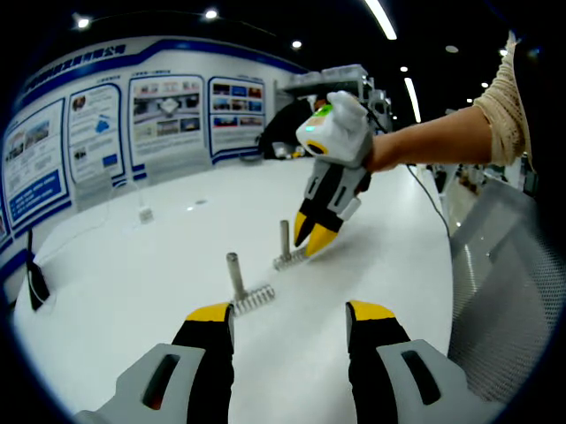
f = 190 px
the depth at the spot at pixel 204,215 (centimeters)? 41.0 centimeters
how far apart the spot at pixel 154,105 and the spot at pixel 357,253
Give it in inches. 89.9 inches
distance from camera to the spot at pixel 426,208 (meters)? 0.436 meters
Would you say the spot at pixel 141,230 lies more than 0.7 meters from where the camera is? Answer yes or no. no
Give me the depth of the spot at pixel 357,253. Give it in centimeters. 26.5 centimeters
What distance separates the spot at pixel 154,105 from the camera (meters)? 1.389 meters
